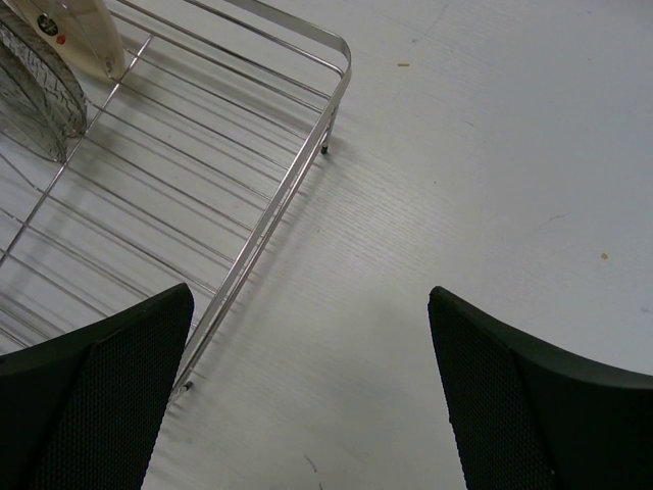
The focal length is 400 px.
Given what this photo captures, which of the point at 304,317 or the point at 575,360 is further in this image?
the point at 304,317

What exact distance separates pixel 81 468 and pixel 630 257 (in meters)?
0.396

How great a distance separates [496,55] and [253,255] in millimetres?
291

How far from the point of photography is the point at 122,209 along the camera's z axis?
37.1 cm

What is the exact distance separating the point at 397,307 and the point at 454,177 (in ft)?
0.415

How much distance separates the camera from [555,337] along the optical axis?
1.066 feet

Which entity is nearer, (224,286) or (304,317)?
(224,286)

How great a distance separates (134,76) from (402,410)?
40.2 cm

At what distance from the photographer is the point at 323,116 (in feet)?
0.834

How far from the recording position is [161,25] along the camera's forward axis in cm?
40.0

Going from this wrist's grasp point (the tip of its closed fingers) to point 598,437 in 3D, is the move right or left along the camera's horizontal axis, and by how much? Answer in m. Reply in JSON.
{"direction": "right", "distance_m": 0.046}

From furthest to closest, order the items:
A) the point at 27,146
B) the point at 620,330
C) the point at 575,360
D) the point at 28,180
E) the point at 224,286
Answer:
the point at 27,146, the point at 28,180, the point at 620,330, the point at 224,286, the point at 575,360

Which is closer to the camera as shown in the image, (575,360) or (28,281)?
(575,360)

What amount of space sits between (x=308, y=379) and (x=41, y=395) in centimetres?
27.8

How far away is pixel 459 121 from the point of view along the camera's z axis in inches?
14.26

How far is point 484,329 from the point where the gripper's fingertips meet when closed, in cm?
6.7

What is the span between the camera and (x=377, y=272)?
34.5 centimetres

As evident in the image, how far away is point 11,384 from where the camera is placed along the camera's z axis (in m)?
0.064

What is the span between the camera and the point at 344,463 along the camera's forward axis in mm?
320

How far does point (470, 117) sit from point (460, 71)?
0.154ft

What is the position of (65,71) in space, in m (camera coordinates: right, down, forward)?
(-0.201, -0.138, 0.304)

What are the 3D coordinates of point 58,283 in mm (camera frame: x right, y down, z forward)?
(-246, 30, 363)

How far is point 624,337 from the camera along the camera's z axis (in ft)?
1.053

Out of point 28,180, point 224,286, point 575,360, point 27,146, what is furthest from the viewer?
point 27,146

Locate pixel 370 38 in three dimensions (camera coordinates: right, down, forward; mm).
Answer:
(42, -205, 383)

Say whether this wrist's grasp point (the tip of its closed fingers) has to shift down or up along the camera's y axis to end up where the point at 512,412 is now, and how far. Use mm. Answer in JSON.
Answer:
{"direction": "down", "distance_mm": 18}

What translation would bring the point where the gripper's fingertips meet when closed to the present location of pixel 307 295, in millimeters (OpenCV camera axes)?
(-10, 22, 196)
